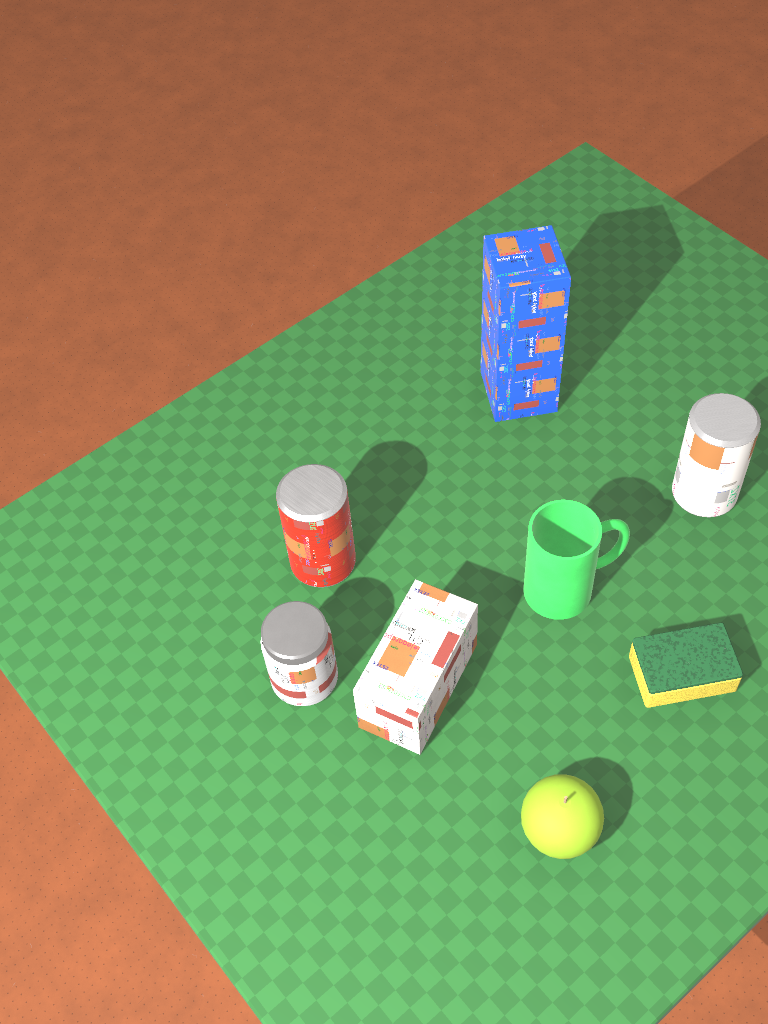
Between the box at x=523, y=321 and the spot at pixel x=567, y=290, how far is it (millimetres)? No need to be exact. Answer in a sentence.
I'd say 53 mm.
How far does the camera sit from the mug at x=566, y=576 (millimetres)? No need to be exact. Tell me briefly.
Approximately 1098 mm.
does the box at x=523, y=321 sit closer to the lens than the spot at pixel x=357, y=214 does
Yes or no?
yes
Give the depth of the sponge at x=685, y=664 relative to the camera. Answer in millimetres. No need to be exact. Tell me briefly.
Maybe 1090 mm.
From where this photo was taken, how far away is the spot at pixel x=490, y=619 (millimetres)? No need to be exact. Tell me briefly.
Depth: 1166 mm.
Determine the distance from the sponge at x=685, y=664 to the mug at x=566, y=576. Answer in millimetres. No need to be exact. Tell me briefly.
132 mm
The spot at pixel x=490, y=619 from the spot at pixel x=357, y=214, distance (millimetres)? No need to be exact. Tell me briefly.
Around 1928 mm.
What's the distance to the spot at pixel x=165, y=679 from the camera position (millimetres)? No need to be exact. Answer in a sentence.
I'd say 1146 mm.
